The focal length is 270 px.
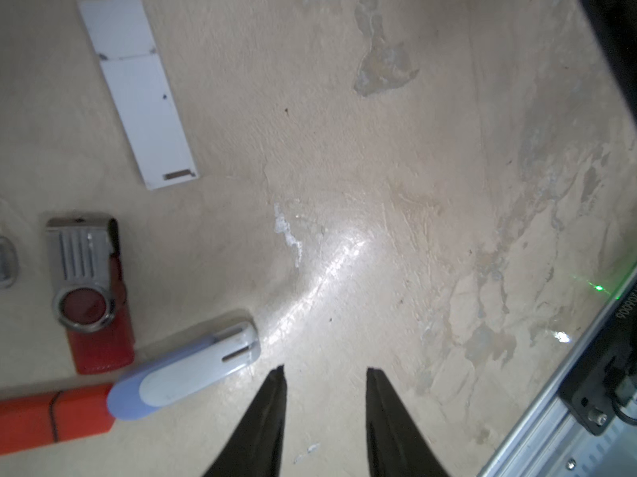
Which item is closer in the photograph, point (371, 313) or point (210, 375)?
point (210, 375)

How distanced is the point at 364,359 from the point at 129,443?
111 mm

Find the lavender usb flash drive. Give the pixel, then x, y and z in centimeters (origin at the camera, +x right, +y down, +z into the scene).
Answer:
(183, 367), at (-5.5, 4.9, 11.3)

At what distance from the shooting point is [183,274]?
0.112 m

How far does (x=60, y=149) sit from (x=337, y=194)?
10.0cm

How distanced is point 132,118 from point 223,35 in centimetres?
4.3

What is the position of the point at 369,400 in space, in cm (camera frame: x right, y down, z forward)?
(1.8, 5.4, 9.5)

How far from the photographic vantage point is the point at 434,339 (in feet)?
0.530

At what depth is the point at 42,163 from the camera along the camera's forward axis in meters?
0.091

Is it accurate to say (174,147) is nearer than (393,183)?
Yes

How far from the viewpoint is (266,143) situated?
0.362ft

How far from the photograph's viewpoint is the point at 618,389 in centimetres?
20.9

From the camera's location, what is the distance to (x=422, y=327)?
15.7 centimetres

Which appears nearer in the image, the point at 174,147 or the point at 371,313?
the point at 174,147

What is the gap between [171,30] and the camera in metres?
0.093

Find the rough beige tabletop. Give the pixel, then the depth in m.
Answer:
(323, 268), 0.130 m

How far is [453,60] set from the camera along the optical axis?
12.7cm

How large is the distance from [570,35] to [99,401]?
0.289 metres

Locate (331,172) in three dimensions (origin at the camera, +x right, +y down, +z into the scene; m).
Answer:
(0.006, -0.028, 0.121)
